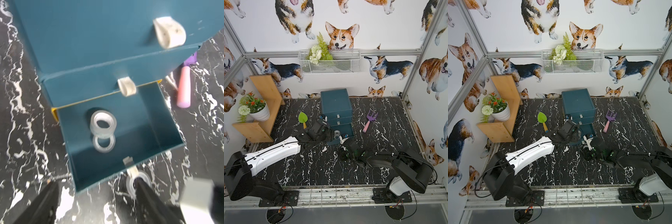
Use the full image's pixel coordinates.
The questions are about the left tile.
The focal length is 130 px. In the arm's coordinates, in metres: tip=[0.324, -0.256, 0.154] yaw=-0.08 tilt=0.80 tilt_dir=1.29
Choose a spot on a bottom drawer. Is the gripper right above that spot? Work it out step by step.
Bottom drawer: at (142, 130)
Spot straight below the gripper: (81, 172)
Gap right in the image: about 0.120 m
Gap up in the image: about 0.072 m
Image right, in the arm's axes = (cos(yaw), sin(yaw)) = (cos(-0.08), sin(-0.08)) = (0.997, -0.080)
Image up, in the arm's axes = (-sin(yaw), cos(yaw)) = (0.080, 0.997)
Move = gap right * image right + gap up * image up = 0.120 * (0.997, -0.080) + 0.072 * (0.080, 0.997) = (0.125, 0.062) m
New position = tip + move = (0.324, -0.256) + (0.125, 0.062) = (0.449, -0.194) m
Length of the move = sqrt(0.125^2 + 0.062^2) = 0.140 m
Lined up (within 0.02 m)? 0.140 >= 0.02, so no
